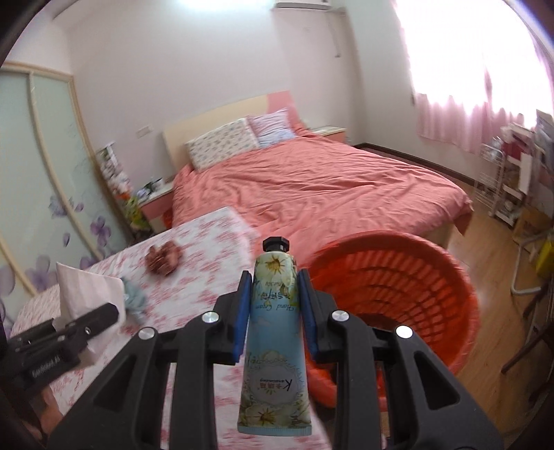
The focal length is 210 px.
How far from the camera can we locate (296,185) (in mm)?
1196

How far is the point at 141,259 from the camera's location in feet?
1.430

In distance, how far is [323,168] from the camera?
1324 millimetres

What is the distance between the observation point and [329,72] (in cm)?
224.8

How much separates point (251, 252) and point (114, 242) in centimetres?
212.8

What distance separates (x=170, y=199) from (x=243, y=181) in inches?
36.08

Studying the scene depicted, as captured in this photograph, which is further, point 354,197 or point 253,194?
point 253,194

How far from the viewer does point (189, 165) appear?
6.599 feet

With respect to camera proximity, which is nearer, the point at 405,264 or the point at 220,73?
the point at 405,264

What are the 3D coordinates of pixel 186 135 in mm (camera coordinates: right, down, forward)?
(-933, -958, 1958)

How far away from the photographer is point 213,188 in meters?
1.469

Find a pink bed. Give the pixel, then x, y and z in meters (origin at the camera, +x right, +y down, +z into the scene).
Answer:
(312, 187), at (0.198, -0.209, 1.125)

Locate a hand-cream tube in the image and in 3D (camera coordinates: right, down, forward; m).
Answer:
(274, 332), at (-0.001, 0.048, 0.087)

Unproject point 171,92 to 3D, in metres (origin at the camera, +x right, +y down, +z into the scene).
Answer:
(-1.116, -1.435, 1.754)

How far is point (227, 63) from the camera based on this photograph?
1.822 m

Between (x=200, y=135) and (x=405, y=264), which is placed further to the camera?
(x=200, y=135)

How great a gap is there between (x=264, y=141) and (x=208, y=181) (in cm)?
79.7

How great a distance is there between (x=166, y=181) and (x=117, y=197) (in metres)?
0.609

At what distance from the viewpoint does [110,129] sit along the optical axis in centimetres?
163.3

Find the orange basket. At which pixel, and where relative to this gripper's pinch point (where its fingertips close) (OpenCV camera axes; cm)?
(416,277), offset (25.2, 5.6, 18.6)
